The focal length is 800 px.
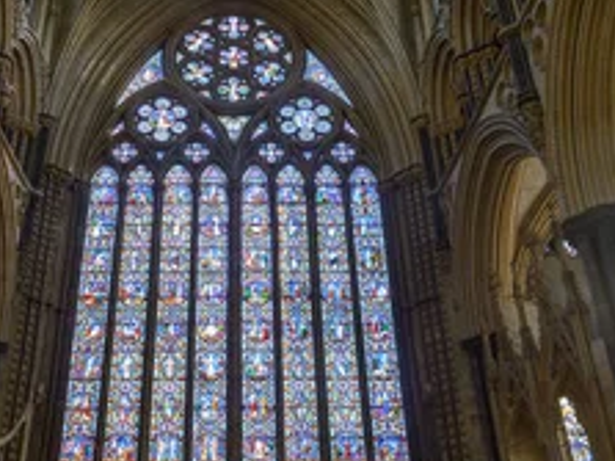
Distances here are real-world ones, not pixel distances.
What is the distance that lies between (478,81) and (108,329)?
8162 millimetres

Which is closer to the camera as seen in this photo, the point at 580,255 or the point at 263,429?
the point at 580,255

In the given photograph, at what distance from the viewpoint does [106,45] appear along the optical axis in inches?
696

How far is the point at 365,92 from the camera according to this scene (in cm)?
1816

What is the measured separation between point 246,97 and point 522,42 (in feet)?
30.0

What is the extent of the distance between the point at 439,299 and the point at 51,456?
733 cm

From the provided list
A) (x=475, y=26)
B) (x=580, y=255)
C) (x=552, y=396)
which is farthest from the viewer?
(x=475, y=26)

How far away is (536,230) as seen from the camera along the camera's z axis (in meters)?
14.1

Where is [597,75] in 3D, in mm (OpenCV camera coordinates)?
(3251, -1783, 9334)

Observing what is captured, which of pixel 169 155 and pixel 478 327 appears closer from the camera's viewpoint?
pixel 478 327

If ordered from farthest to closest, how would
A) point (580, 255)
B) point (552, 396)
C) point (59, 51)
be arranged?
point (59, 51) → point (552, 396) → point (580, 255)

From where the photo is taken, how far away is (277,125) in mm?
18357

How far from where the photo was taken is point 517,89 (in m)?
10.6

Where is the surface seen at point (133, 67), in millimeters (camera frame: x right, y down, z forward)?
(-4102, -3832, 18292)

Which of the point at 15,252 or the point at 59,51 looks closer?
the point at 15,252

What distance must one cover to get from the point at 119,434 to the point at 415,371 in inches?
214

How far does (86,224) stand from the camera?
1651 centimetres

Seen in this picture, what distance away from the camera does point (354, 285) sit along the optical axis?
53.3 ft

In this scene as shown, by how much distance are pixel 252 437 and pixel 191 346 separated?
1986mm

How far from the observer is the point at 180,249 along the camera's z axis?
54.2 feet

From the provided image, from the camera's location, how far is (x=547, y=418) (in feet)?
36.2

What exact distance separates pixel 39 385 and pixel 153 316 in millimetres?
2479

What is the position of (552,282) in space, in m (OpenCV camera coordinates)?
(4.26, 0.86, 14.79)
